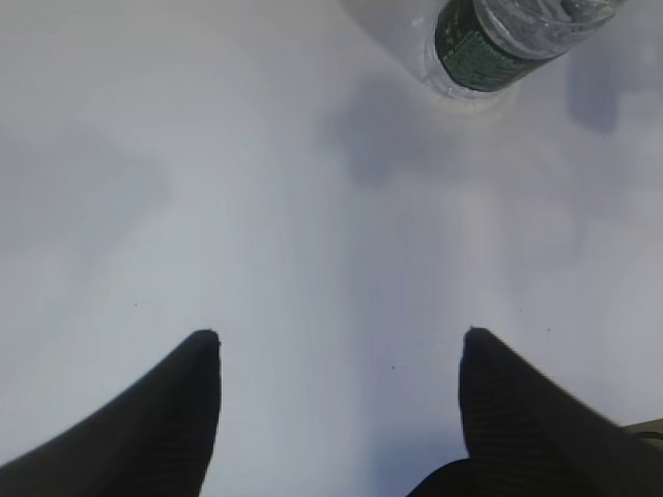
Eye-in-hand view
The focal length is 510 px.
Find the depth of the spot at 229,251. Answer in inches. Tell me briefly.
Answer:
I'd estimate 11.3 in.
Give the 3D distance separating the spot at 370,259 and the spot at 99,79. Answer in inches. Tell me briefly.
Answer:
I get 7.0 in.
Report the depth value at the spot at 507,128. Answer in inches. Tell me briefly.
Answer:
Looks like 12.1 in.
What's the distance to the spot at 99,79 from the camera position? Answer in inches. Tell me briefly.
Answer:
Roughly 11.0 in from the viewpoint.
